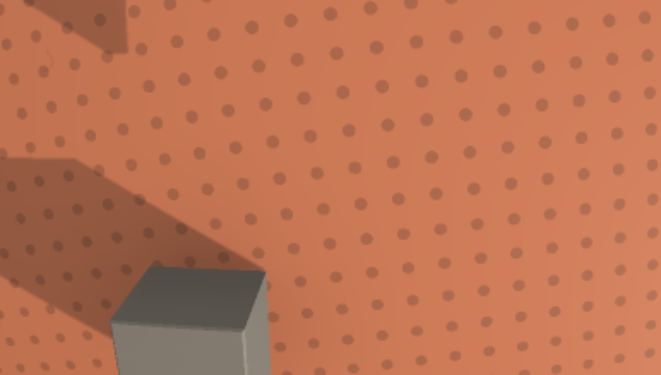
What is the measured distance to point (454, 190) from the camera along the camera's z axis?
0.536 ft

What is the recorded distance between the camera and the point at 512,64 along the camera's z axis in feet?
0.502

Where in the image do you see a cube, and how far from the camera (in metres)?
(194,353), 0.146 metres

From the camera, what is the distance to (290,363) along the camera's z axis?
0.595 feet

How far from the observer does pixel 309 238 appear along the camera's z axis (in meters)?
0.170

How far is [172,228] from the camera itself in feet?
0.563

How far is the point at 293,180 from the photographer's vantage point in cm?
16.6

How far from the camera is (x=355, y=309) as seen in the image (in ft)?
0.573

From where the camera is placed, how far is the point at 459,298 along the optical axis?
0.564 feet
